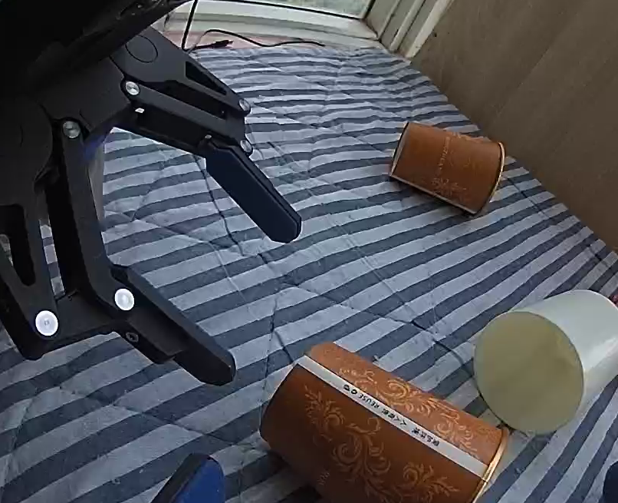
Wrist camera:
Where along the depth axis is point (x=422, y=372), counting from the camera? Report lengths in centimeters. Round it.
25 cm
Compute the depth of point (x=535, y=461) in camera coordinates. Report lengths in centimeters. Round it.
23 cm
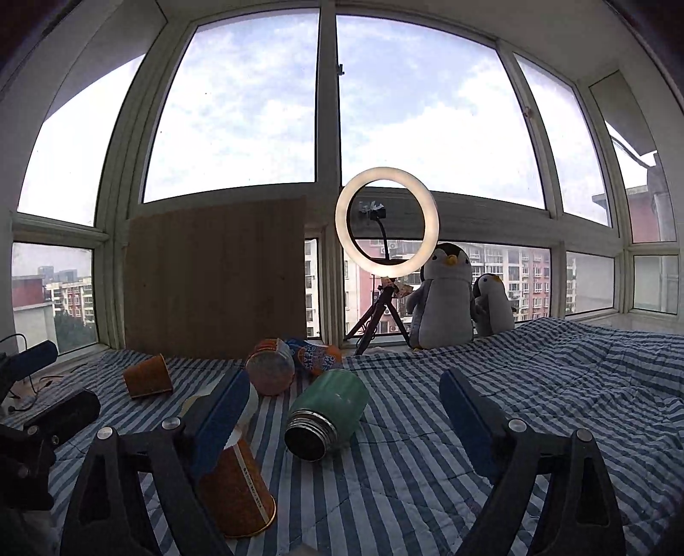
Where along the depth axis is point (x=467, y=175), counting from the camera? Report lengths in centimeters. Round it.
73 cm
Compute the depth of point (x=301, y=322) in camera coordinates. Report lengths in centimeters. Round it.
60 cm
